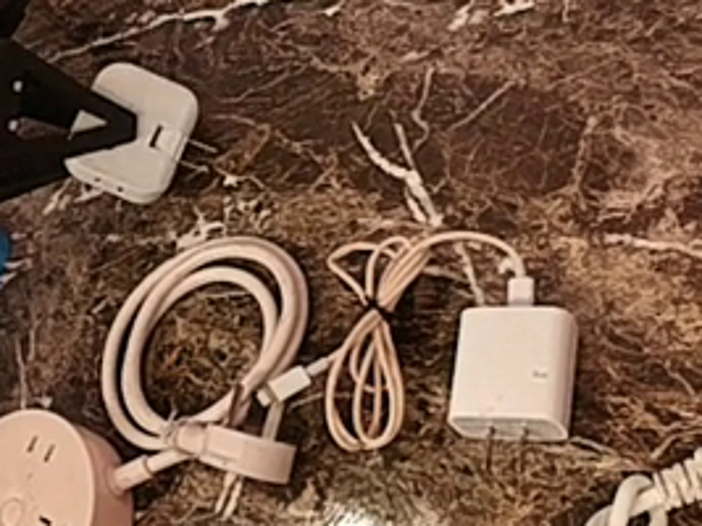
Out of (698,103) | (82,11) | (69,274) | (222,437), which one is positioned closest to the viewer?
(222,437)

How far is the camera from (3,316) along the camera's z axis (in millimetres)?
476

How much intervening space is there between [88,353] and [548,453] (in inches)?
9.30

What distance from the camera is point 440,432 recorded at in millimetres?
339

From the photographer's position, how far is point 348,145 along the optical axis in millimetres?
426

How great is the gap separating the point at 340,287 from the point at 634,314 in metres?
0.13

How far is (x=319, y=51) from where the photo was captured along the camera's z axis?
1.531 feet

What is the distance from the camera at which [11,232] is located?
507mm

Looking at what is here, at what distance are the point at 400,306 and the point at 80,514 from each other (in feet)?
0.53

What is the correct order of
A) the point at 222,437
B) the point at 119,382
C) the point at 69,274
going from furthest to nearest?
the point at 69,274, the point at 119,382, the point at 222,437

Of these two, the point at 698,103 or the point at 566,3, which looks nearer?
the point at 698,103

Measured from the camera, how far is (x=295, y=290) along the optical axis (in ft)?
1.25

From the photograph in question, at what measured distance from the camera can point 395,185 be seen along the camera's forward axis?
40.3 centimetres

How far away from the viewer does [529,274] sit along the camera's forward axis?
35.4cm

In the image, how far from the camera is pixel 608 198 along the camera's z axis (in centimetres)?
35.5

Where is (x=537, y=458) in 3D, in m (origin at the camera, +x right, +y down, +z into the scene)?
(0.068, 0.070, 0.318)

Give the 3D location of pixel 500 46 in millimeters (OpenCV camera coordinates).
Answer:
(71, -103, 416)

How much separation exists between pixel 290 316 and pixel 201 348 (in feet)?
0.19

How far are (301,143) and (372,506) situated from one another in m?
0.19

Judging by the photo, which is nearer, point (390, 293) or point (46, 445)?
point (390, 293)

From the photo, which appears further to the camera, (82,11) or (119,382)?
(82,11)

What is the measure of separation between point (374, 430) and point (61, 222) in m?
0.24

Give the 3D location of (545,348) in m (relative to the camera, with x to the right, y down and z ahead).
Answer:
(0.068, 0.029, 0.308)
